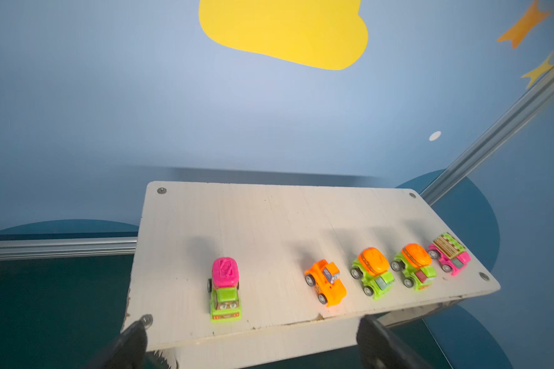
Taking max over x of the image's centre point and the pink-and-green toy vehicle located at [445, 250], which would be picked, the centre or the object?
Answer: The object.
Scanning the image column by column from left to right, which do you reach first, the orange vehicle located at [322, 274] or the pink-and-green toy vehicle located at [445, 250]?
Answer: The orange vehicle.
